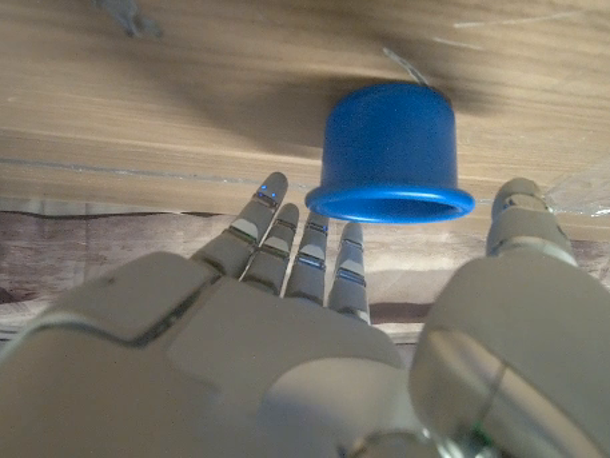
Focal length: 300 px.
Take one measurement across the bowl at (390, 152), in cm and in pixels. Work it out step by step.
True span: about 6.9 cm
Edges: (390, 83), (390, 223)
Span in pixels = 223 - 83 = 140 px
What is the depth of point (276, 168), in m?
0.254
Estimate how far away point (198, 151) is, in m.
0.222
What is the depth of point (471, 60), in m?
0.110
